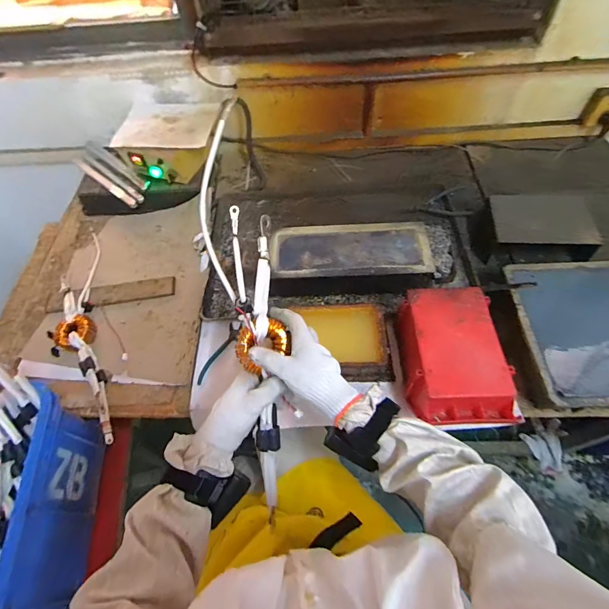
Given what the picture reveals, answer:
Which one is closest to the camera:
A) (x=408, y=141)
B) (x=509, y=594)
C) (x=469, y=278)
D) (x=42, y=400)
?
(x=509, y=594)

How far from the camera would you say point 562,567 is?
249 mm

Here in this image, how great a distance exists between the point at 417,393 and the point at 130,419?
568 mm

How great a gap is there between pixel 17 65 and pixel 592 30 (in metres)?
1.543

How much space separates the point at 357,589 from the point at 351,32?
1.099 meters

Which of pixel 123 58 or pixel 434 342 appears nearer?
pixel 434 342

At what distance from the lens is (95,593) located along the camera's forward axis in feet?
1.177

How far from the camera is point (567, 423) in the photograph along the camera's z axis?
1252mm

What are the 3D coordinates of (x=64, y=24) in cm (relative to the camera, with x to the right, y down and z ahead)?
(-64.3, -75.1, 97.2)

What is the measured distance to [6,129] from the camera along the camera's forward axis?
1.143 meters

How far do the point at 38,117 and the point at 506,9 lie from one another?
4.375 ft

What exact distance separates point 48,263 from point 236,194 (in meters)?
0.519

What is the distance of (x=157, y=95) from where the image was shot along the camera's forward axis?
1.047m

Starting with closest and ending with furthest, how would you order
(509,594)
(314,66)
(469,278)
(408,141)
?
(509,594) → (469,278) → (314,66) → (408,141)

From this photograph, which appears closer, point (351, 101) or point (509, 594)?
point (509, 594)

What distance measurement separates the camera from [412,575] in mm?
284

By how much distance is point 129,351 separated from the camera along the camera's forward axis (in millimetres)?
811

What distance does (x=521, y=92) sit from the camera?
1.032 meters

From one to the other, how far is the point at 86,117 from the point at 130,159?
0.273 metres

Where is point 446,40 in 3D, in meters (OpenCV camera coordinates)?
(0.355, -0.662, 0.908)

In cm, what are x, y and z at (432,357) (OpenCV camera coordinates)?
(21.2, 8.8, 60.0)

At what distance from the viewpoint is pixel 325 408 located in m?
0.418

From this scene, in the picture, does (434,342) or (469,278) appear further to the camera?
(469,278)
